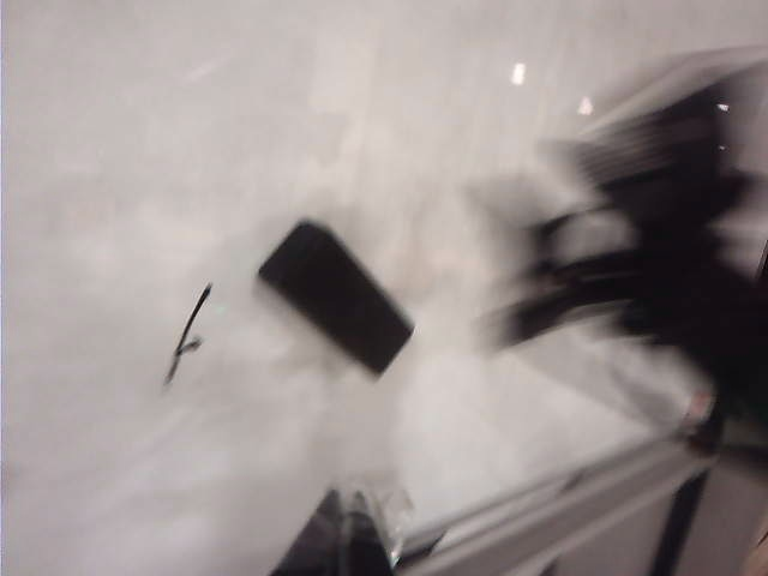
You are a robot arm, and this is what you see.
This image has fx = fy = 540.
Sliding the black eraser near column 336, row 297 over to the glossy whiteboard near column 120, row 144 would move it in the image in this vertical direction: up.
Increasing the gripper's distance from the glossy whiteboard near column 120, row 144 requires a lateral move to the right.
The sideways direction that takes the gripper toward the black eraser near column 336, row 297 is left.
